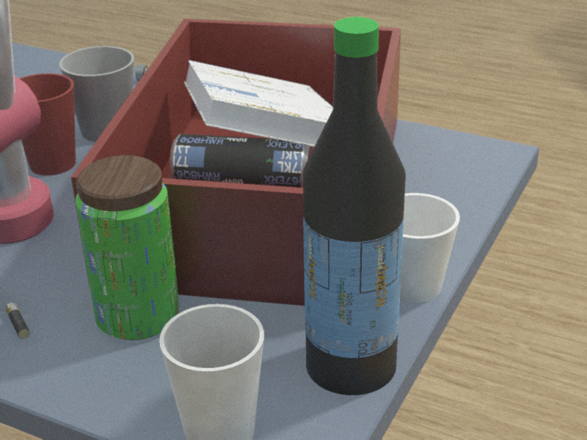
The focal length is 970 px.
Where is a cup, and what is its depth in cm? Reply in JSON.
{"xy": [54, 126], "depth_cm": 106.0}
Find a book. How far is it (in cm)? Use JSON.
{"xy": [257, 104], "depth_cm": 91.4}
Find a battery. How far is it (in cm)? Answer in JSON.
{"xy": [17, 320], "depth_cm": 86.1}
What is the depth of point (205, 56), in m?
1.179
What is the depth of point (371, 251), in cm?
71.2
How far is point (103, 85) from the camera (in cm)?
111.1
